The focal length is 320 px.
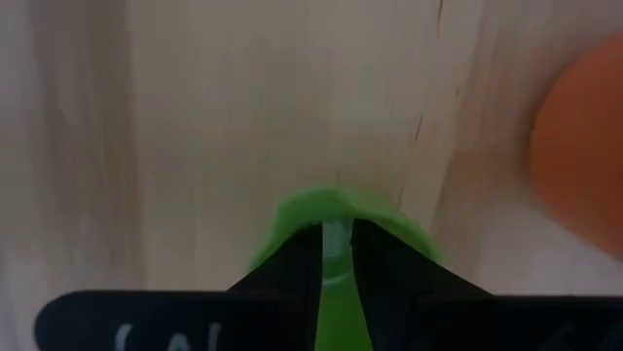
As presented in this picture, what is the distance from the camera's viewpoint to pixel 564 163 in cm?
9.8

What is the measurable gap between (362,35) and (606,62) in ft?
0.24

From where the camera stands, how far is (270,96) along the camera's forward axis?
0.10 m

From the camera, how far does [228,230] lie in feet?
0.36

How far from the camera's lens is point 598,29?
0.10 metres

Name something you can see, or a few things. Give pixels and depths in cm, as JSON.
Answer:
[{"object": "bowl", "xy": [336, 209], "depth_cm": 11.0}, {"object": "cup", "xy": [336, 284], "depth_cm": 11.7}]

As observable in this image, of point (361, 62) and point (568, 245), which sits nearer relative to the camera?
point (361, 62)

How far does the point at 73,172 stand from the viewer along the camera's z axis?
10.0 centimetres

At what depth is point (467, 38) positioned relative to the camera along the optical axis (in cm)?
10.0

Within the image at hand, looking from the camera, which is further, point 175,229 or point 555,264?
point 555,264

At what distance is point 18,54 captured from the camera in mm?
89

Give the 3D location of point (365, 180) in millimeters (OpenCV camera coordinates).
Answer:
(18, 1, 110)

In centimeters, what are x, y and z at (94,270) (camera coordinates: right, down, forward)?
(-7.7, 3.2, 11.0)

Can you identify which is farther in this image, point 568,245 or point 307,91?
point 568,245

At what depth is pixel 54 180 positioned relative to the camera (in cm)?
10.0

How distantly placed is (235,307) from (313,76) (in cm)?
8.0

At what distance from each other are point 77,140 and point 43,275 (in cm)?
5.1
